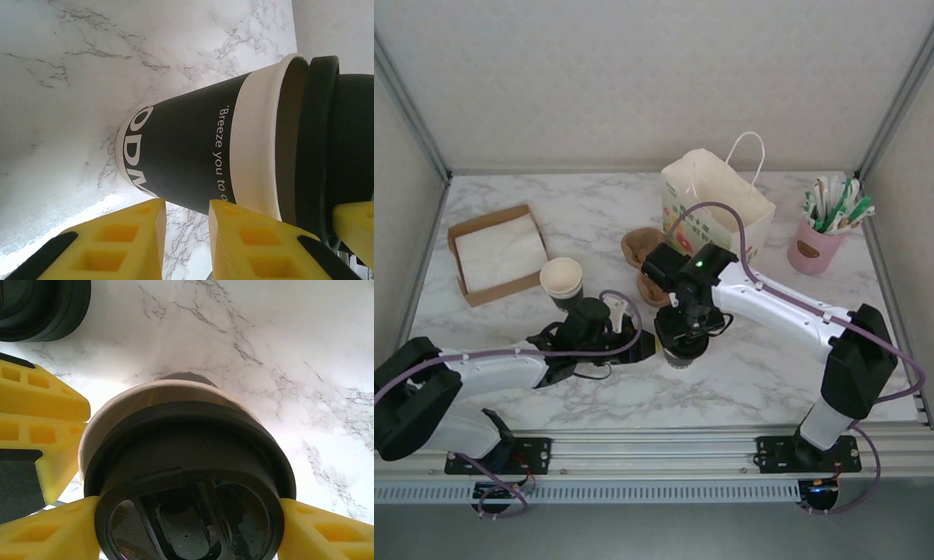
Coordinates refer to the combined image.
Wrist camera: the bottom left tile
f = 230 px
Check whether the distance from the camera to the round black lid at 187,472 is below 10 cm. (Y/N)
Y
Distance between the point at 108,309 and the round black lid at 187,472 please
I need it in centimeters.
Around 16.3 cm.
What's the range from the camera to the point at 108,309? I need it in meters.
The camera is 0.178 m from the point at 108,309.
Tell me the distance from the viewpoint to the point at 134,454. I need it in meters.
Maybe 0.078 m.
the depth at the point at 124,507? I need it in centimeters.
7.7 cm, roughly.
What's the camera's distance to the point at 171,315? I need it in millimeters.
The point at 171,315 sits about 178 mm away.
